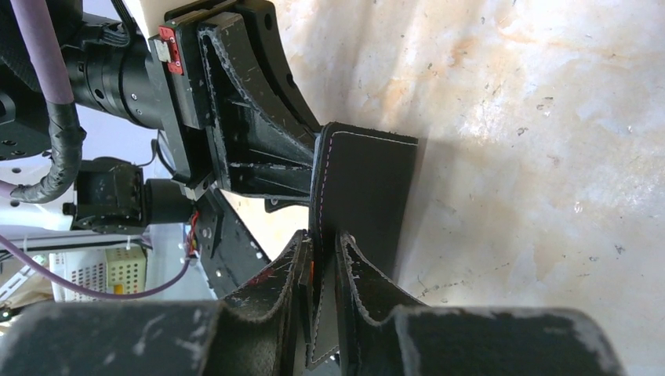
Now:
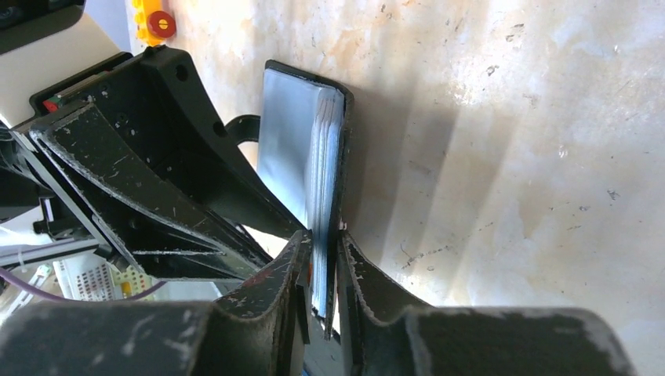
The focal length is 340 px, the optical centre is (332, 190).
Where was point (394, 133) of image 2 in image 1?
[426, 173]
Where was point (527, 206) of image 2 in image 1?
[542, 251]
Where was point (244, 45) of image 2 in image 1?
hidden
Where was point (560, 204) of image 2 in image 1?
[572, 252]
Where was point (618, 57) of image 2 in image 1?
[631, 135]
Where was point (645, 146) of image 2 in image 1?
[649, 211]
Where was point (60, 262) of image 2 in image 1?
[57, 255]
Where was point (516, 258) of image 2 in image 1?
[527, 297]
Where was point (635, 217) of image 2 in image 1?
[638, 271]
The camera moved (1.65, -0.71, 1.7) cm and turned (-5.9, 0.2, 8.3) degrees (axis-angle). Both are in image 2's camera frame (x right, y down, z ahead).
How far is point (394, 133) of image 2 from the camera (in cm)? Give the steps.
Match in image 1: (426, 173)
Lens distortion: small
With the camera's turn undone = (426, 173) rotated by (5.9, -0.2, -8.3) degrees = (420, 124)
Disparity in x = 420 - 394 = 26 px
Pixels from centre = 420 - 332 = 88 px
Depth = (focal length * move right - pixels from centre * move ahead) / disparity = (340 * 1.65 - 88 * 1.7) / 26 = (561 - 149.6) / 26 = 411.4 / 26 = 15.8 cm
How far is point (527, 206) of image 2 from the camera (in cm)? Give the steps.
Match in image 1: (542, 251)
Lens distortion: small
With the camera's turn undone = (542, 251) rotated by (5.9, -0.2, -8.3) degrees = (543, 185)
Disparity in y = 185 - 206 = -21 px
Pixels from centre = 185 - 190 = -5 px
Depth = (focal length * move down - pixels from centre * move ahead) / disparity = (340 * (-0.71) - (-5) * 1.7) / (-21) = (-241.4 - (-8.5)) / (-21) = -232.9 / (-21) = 11.1 cm
